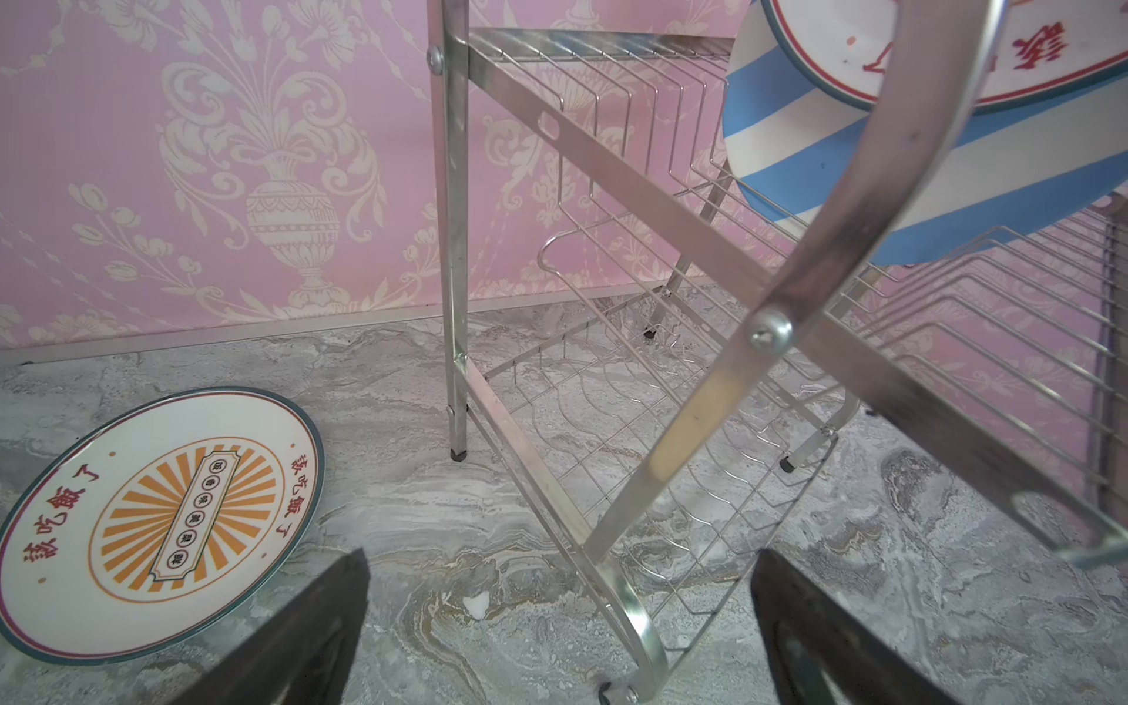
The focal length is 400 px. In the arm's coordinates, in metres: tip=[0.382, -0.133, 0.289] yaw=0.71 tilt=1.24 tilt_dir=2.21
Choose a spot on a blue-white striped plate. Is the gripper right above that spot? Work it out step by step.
Blue-white striped plate: at (1028, 160)
Spot straight below the gripper: (482, 690)
Error right in the picture ≈ 0.199 m
Error up in the picture ≈ 0.149 m
Picture right, in the arm's axes = (cos(yaw), sin(yaw)) = (cos(0.71), sin(0.71)) = (0.758, 0.652)
Picture up, in the arm's axes = (-sin(yaw), cos(yaw)) = (-0.652, 0.758)
Move = error right * picture right + error up * picture up = 0.199 * (0.758, 0.652) + 0.149 * (-0.652, 0.758) = (0.054, 0.243) m
New position = tip + move = (0.382, -0.133) + (0.054, 0.243) = (0.436, 0.110) m
Length of the move = sqrt(0.054^2 + 0.243^2) = 0.249 m
Lined up (within 0.02 m)? 0.249 >= 0.02, so no
